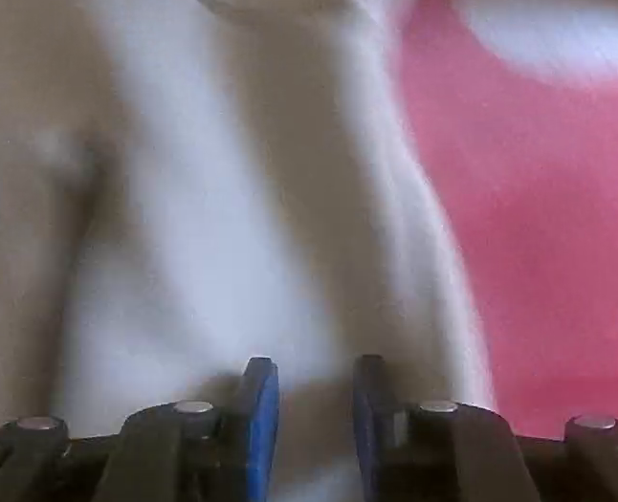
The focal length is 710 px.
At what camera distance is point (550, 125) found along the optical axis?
0.636ft

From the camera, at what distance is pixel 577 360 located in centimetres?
15.9

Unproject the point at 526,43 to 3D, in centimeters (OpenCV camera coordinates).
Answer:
(6.9, -6.5, 21.3)

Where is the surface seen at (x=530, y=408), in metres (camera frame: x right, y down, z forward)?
(0.050, 0.036, 0.154)

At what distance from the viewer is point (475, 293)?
172 millimetres

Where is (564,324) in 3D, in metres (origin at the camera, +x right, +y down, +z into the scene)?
(0.061, 0.018, 0.164)

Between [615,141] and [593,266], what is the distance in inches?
1.64

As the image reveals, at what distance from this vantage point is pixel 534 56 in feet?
0.684

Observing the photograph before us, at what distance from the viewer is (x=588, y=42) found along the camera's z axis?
0.208 m

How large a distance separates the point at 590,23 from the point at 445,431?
0.556 ft

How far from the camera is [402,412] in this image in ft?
0.341

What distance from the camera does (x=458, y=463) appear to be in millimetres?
84

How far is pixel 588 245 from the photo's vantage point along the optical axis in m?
0.174

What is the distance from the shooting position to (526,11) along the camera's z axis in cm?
22.0
